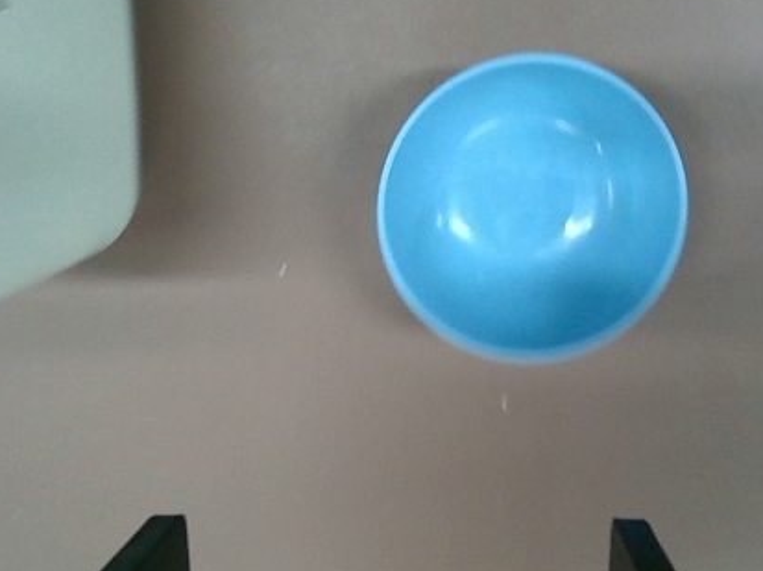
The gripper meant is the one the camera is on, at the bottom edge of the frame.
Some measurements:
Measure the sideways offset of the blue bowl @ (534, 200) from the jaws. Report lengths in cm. 5.5 cm to the right.
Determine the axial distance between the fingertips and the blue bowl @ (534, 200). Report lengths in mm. That'd be 195 mm.
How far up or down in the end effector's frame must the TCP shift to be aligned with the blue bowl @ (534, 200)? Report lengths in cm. Move the gripper 9.0 cm up.
